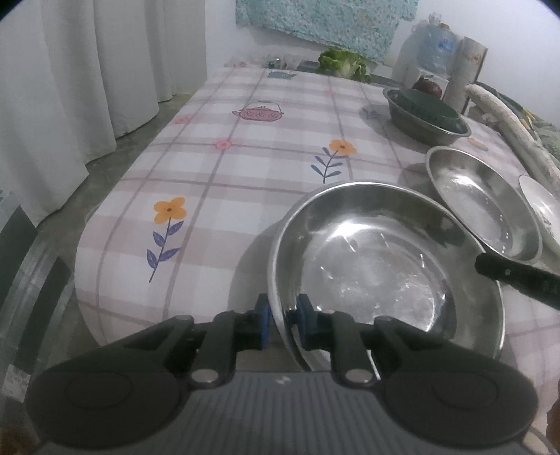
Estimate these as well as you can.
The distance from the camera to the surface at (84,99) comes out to 78.5 cm.
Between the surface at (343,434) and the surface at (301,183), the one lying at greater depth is the surface at (301,183).
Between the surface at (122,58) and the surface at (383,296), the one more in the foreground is the surface at (383,296).
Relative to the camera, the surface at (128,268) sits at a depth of 18.3 cm.
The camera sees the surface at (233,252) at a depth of 20.2 cm.
